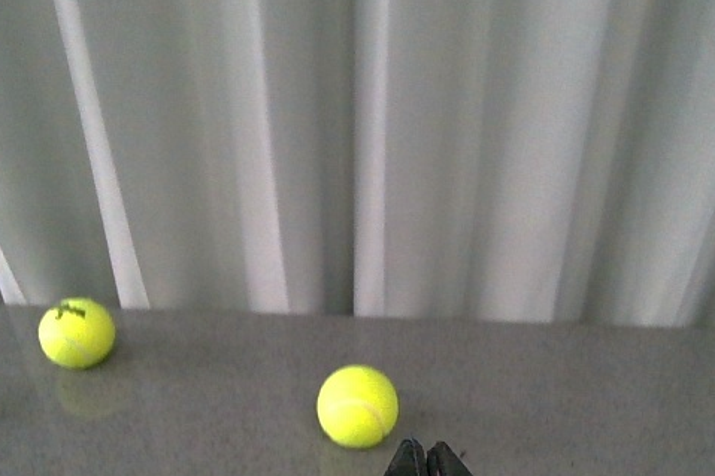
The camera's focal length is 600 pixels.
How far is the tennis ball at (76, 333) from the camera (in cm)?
60.0
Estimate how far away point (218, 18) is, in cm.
55.2
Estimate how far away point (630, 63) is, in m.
0.581
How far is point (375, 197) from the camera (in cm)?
62.7
